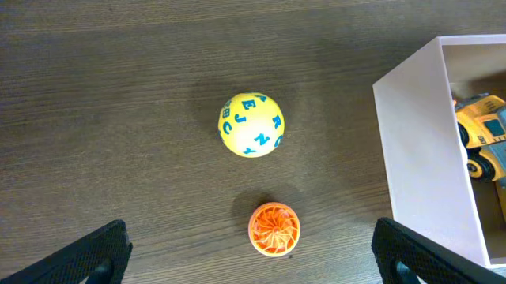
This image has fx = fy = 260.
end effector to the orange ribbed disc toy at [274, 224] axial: 0.120 m
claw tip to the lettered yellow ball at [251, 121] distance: 0.147 m
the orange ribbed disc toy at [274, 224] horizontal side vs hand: Right
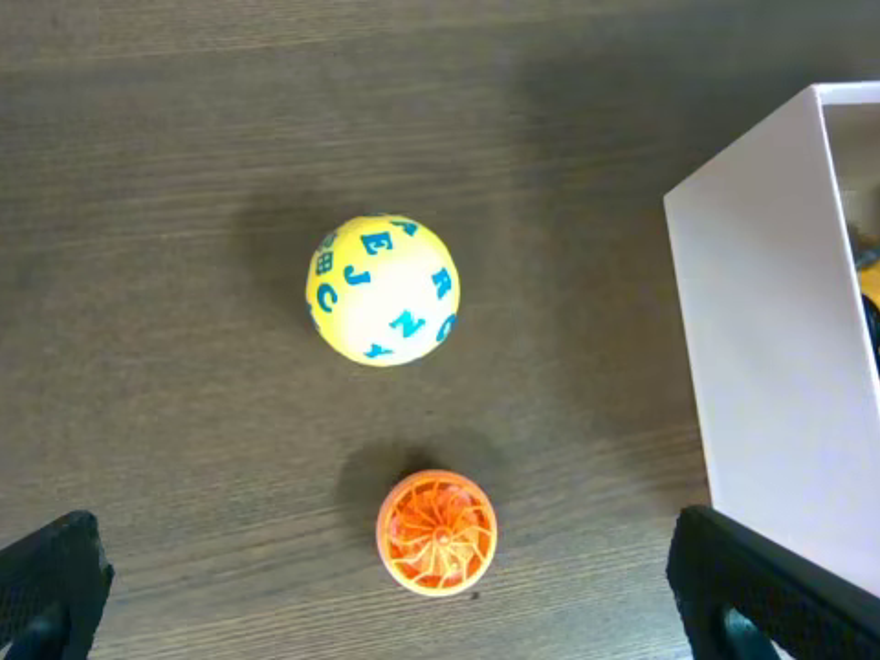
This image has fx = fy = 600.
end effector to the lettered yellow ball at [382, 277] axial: 0.147 m
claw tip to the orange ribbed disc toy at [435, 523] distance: 0.164 m
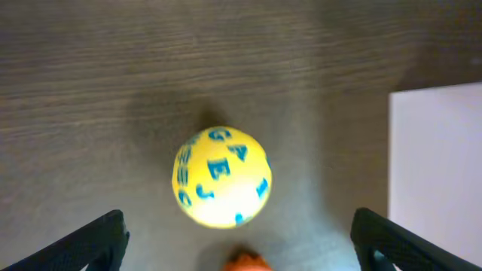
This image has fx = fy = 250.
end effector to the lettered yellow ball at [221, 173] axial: 0.043 m
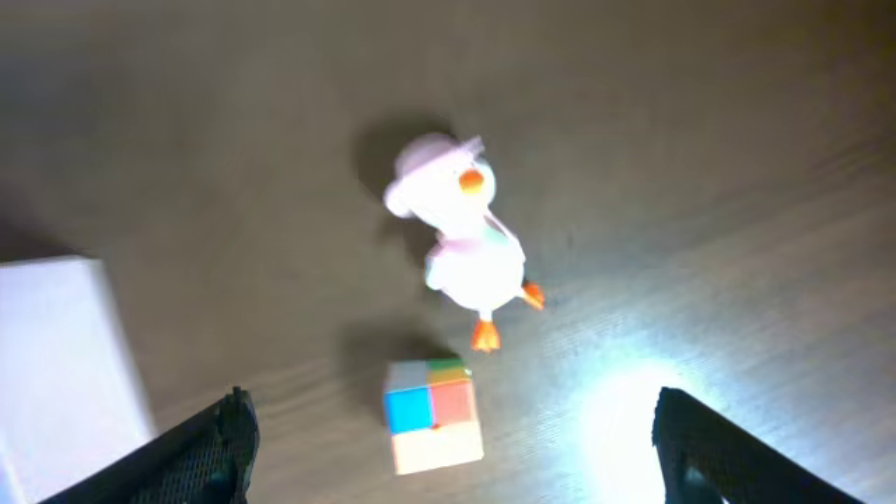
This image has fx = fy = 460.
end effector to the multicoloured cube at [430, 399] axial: 0.131 m
